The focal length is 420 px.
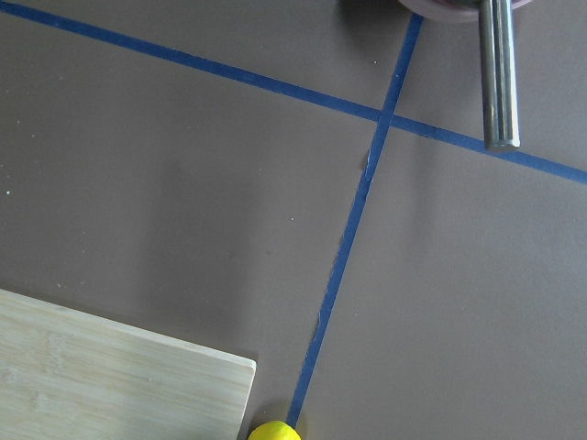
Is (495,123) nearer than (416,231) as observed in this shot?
Yes

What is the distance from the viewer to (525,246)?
371 millimetres

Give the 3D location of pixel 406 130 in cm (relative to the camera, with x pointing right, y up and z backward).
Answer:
(9.6, 7.5, -36.3)

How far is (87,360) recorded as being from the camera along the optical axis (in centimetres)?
36.9

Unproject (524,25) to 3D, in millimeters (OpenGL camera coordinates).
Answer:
(193, 163, -355)

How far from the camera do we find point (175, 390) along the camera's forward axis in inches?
14.64

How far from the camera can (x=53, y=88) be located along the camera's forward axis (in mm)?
365

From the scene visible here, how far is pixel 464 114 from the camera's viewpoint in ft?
1.186

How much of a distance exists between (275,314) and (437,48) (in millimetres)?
269

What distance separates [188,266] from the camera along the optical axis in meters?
0.375

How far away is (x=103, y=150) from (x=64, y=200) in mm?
56

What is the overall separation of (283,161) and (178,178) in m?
0.093

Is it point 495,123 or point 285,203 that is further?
point 285,203

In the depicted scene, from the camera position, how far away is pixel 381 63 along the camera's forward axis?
359 millimetres

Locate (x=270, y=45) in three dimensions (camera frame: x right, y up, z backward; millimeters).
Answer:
(-21, 147, -359)

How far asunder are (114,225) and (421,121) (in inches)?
11.09

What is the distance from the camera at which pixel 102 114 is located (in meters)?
0.366

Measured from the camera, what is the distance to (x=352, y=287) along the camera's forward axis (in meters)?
0.375

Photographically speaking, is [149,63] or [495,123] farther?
[149,63]

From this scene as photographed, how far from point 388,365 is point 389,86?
0.245 meters
